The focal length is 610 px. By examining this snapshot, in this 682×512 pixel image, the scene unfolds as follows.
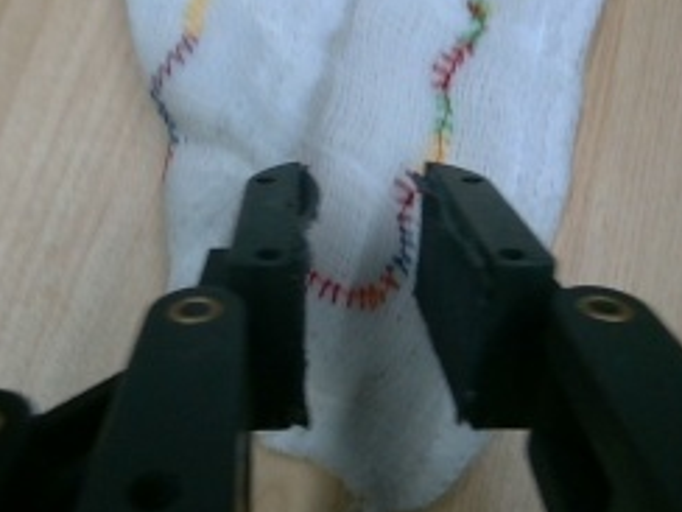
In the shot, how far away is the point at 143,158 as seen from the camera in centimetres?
12.2

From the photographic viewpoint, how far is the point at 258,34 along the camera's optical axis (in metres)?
0.118

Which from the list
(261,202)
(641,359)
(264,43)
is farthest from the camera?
(264,43)

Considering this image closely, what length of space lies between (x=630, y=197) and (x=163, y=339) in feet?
0.322

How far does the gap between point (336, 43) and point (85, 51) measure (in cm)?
5.6

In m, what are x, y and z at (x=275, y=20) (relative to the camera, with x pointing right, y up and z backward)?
(-0.013, 0.047, -0.119)

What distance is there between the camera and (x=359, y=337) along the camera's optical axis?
0.100 meters

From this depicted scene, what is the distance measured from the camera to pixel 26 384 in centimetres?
11.0

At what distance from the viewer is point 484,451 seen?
100mm

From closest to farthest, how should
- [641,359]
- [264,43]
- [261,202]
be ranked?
[641,359] → [261,202] → [264,43]

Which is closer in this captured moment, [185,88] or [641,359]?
[641,359]

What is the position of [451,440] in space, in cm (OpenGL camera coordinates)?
(1.7, -2.9, -9.6)

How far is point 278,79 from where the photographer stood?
0.114m

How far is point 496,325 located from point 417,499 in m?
0.039

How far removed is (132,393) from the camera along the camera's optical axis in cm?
6.1

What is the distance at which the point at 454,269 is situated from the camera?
87 mm

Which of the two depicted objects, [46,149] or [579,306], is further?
[46,149]

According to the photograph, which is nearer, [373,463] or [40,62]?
[373,463]

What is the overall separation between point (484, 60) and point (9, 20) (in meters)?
0.104

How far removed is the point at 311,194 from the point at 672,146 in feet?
0.259

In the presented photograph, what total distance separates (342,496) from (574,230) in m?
0.067

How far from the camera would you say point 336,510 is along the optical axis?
0.106m

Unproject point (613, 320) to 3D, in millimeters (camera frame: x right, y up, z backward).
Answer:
(33, -8, -74)
